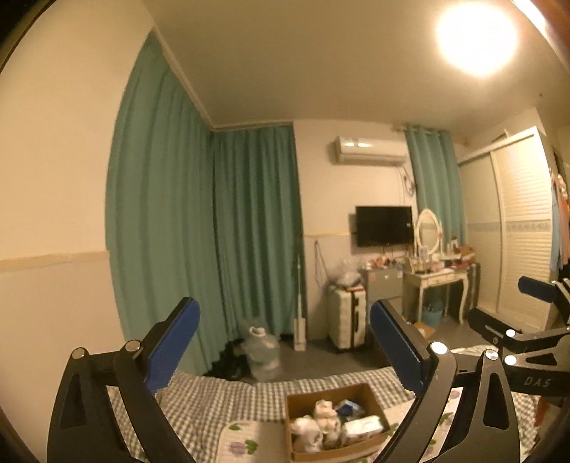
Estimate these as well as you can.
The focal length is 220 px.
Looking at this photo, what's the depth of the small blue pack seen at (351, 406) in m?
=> 0.42 metres.
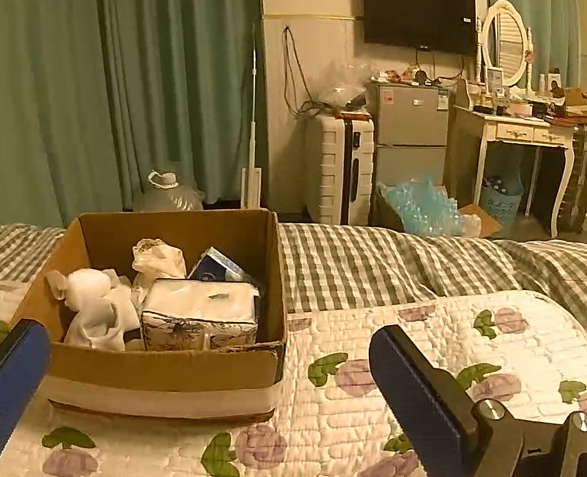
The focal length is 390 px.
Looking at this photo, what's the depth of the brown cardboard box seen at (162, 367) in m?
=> 0.25 metres.
